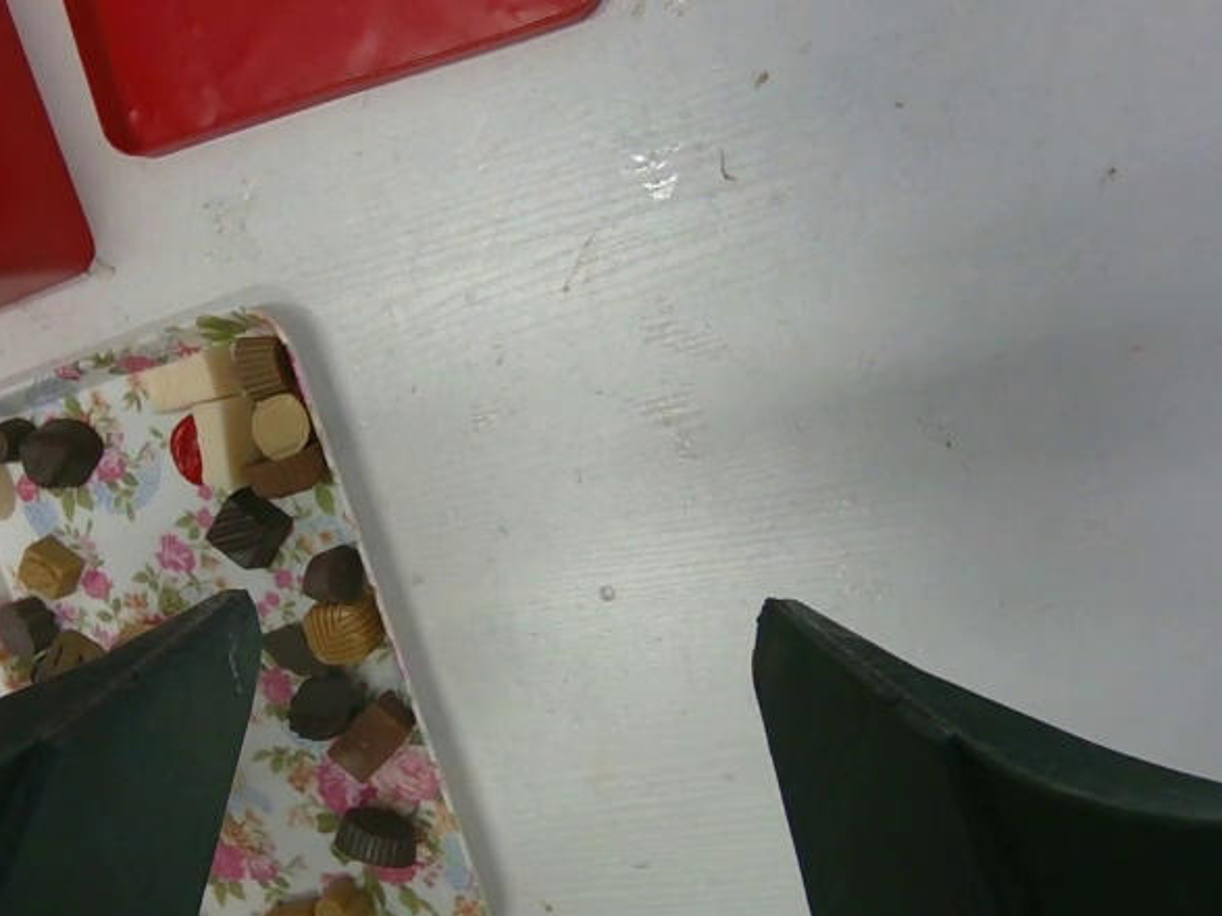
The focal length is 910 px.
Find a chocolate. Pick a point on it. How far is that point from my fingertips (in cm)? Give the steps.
Where the fingertips would meet: at (503, 609), depth ≈ 14.9 cm
Chocolate: at (59, 448), depth ≈ 38.5 cm
Forward = object depth - fingertip depth = 38.5 - 14.9 = 23.6 cm
Right of the fingertips ≈ -19.5 cm
Down from the fingertips ≈ -4.0 cm
Straight-line distance = √(forward² + right² + down²) = √(23.6² + (-19.5)² + (-4.0)²) = 30.9 cm
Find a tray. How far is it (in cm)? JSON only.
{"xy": [134, 519], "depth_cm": 39.8}
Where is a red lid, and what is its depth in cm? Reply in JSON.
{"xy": [207, 67], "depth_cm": 33.4}
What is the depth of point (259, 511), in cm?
36.8
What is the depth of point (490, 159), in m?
0.316
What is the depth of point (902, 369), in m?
0.294
